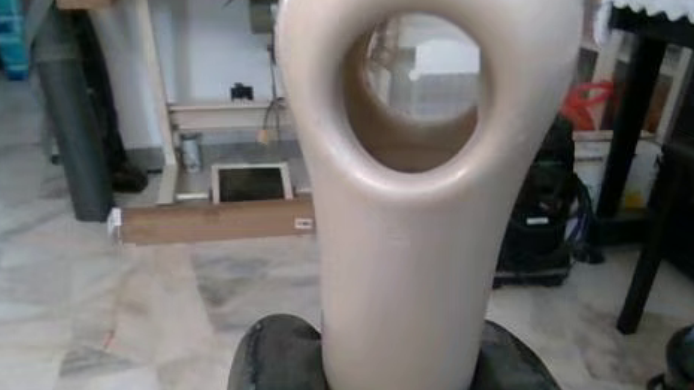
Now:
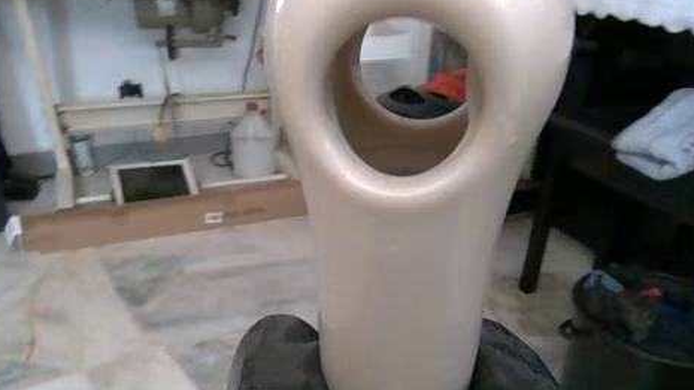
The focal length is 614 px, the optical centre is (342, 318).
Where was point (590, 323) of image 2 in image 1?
[683, 383]
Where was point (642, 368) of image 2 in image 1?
out of view
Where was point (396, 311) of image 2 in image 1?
moved
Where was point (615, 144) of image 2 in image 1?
out of view
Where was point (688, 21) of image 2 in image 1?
out of view
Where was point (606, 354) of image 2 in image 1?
out of view
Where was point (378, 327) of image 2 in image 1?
moved
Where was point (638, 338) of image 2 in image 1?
out of view
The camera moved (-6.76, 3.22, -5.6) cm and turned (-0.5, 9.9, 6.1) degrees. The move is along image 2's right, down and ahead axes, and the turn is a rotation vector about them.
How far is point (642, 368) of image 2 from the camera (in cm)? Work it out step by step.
In image 1: out of view, so can't triangulate
Depth by eye ~ 91.8 cm
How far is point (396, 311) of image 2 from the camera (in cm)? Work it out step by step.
In image 1: it moved, so can't triangulate
Depth by eye ~ 6.9 cm
